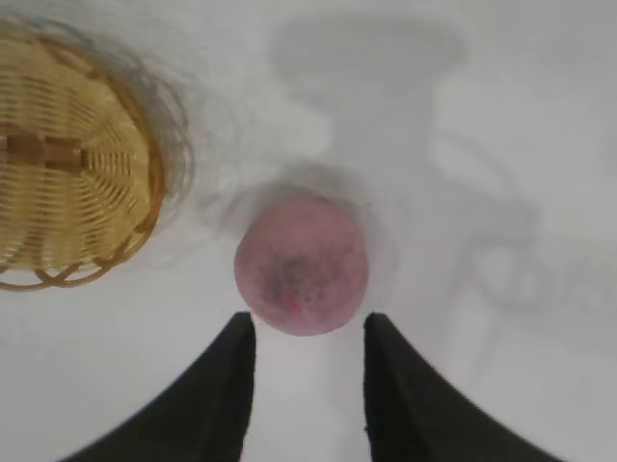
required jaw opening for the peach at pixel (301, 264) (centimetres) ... 6.1
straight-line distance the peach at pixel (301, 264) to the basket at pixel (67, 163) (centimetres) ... 12.5
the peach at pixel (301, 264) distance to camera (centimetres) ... 20.7
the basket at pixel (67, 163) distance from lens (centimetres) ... 23.8
